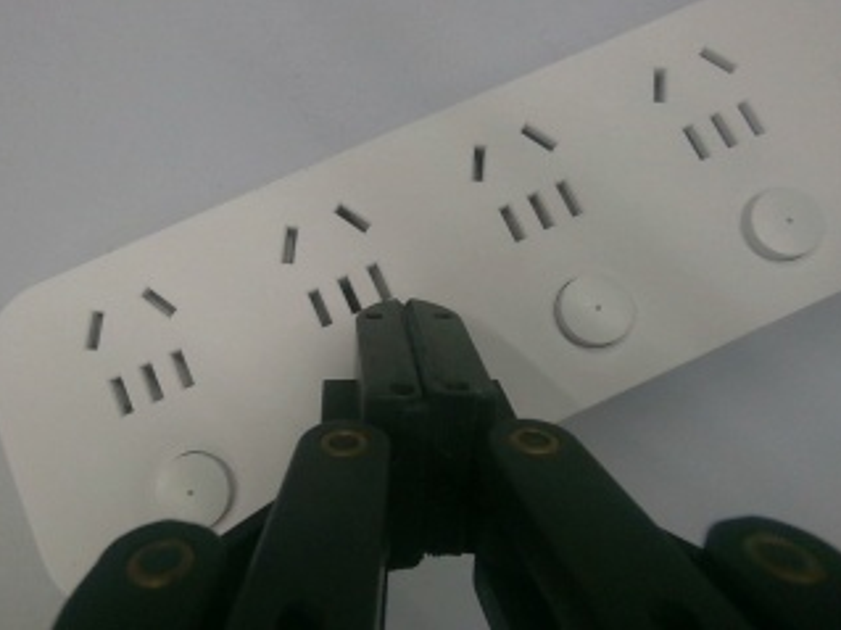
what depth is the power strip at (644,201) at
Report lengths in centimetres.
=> 11.5 centimetres
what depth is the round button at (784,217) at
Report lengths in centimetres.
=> 11.2 centimetres
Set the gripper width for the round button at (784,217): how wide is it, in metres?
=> 0.016 metres
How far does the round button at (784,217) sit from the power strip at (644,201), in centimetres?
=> 2.6 centimetres
